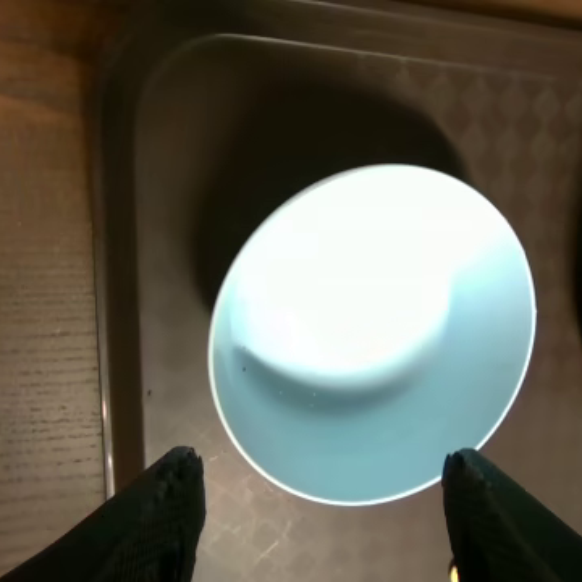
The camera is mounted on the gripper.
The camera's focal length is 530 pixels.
end effector to the light-blue bowl near (366,330) axial ... 124 mm.
sideways offset of the light-blue bowl near (366,330) from fingertips ... 19 mm right.
